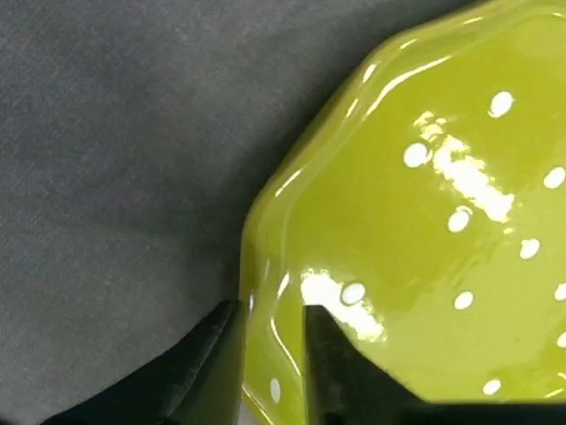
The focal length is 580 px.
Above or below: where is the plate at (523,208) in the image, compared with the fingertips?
above
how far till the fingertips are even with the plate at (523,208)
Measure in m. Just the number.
0.044
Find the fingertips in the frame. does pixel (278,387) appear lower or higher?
lower
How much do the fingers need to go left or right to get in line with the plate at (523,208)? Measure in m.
0.078 right
